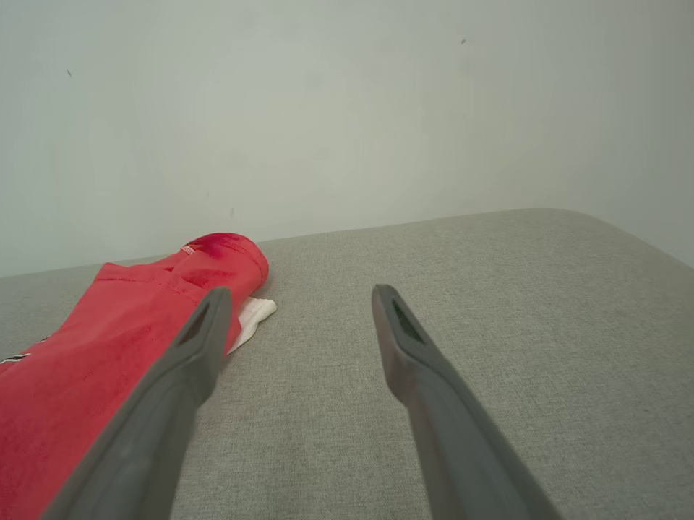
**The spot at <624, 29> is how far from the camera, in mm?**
~535 mm

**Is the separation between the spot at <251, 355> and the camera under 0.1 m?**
no

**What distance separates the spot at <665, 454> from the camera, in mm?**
~177 mm

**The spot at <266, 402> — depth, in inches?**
~8.6 in

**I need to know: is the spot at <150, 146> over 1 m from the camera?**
no

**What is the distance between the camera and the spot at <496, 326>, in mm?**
~268 mm

